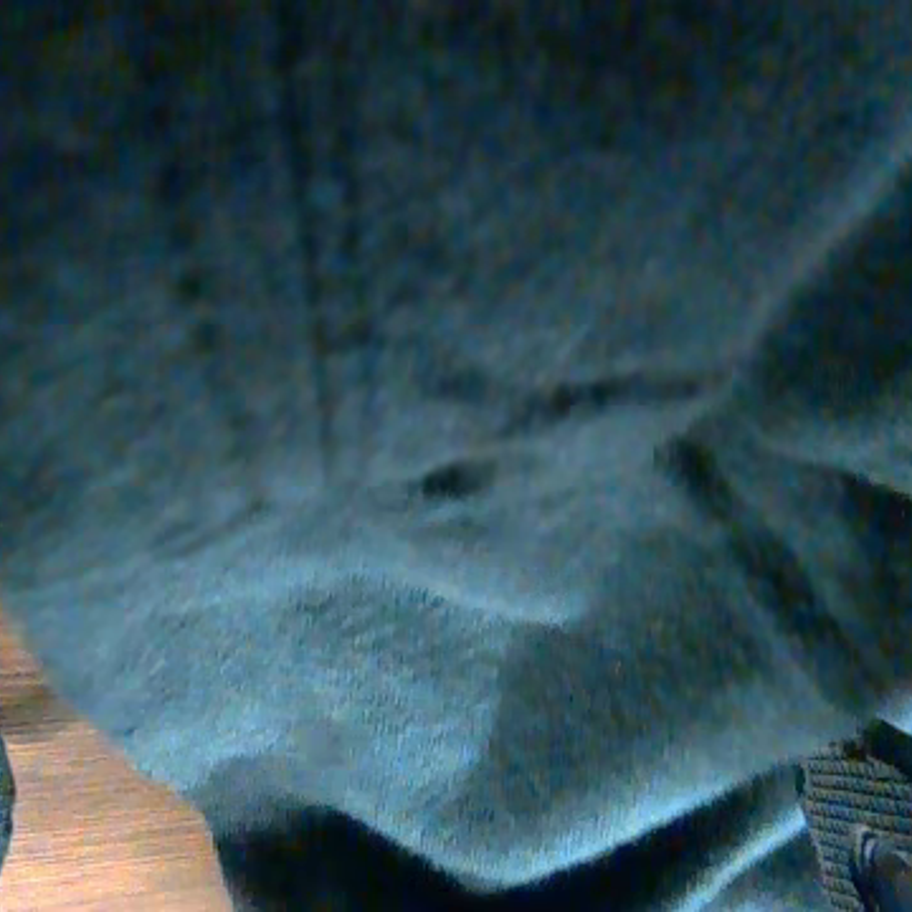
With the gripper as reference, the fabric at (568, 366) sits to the right.
